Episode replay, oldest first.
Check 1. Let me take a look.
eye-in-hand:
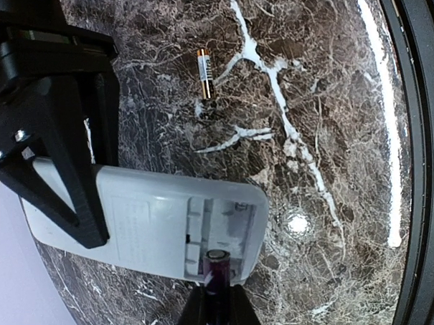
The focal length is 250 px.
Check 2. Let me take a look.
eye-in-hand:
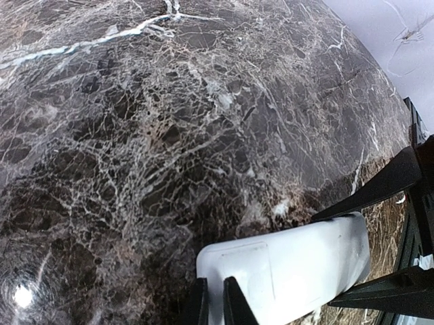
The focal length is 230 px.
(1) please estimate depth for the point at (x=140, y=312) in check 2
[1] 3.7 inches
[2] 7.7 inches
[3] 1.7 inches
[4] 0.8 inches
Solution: [1]
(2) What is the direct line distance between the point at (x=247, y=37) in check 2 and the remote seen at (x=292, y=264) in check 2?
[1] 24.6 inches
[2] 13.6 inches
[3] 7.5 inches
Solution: [3]
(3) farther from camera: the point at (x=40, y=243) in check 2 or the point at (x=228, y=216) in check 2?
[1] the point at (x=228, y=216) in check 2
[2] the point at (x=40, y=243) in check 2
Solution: [1]
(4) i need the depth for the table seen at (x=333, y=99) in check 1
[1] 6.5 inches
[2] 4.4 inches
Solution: [1]
